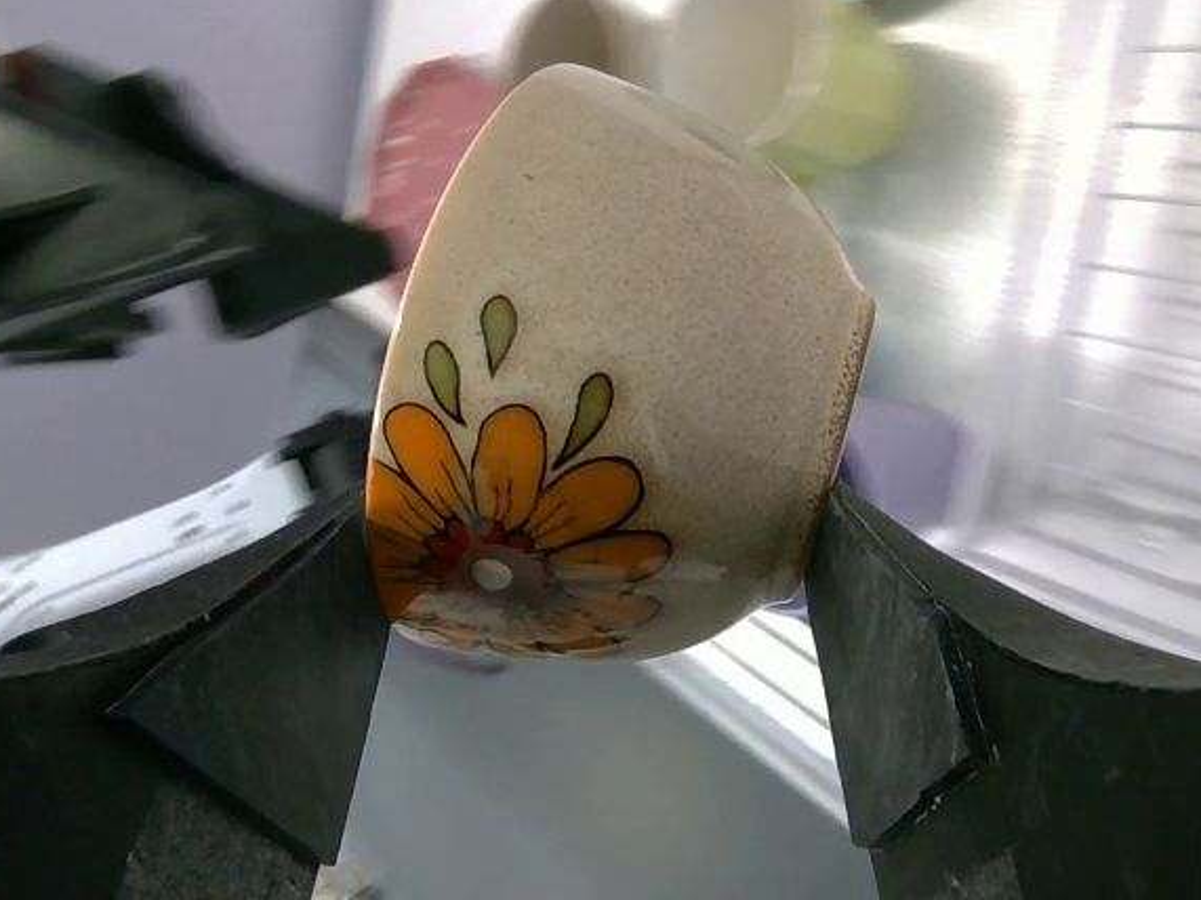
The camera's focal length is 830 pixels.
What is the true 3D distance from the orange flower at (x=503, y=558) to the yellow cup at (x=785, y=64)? 27.5 centimetres
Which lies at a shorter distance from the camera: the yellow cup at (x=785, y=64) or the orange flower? The orange flower
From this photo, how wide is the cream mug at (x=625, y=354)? 6.9 centimetres
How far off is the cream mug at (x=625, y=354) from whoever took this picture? 11.9 centimetres
